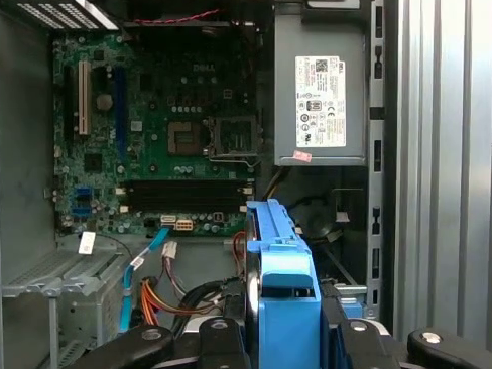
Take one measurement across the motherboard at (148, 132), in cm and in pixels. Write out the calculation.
True span: about 24.7 cm
Opposite edges: (54, 132), (260, 132)
Span in pixels = 260 - 54 = 206 px
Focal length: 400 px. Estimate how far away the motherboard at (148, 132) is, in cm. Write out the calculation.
Depth = focal length * true span / span in pixels = 400 * 24.7 / 206 = 48.0 cm
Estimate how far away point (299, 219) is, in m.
0.498
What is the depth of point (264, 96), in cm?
47.1
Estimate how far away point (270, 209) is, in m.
0.239
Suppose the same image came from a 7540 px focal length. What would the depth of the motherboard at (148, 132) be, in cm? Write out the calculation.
Depth = focal length * true span / span in pixels = 7540 * 24.7 / 206 = 904.1 cm
